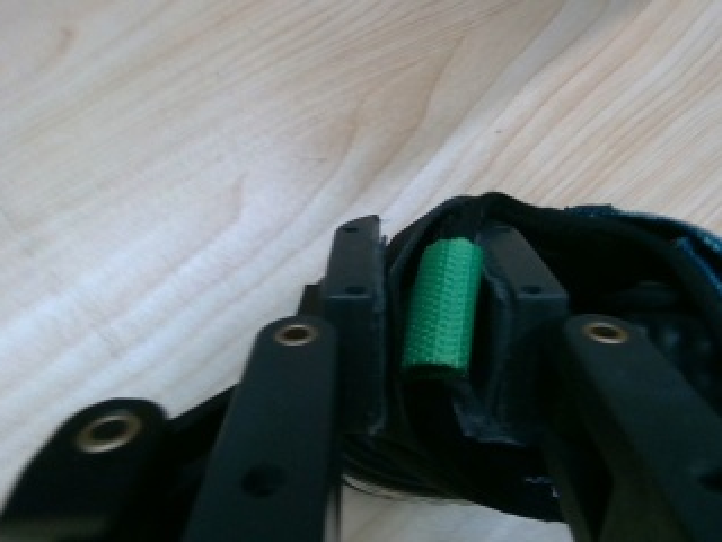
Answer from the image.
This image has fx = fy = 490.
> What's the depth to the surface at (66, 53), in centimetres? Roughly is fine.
about 19 cm
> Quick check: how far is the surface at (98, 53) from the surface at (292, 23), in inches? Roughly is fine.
about 3 in
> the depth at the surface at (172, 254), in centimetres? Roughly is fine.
about 17 cm
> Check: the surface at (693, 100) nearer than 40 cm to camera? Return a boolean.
true
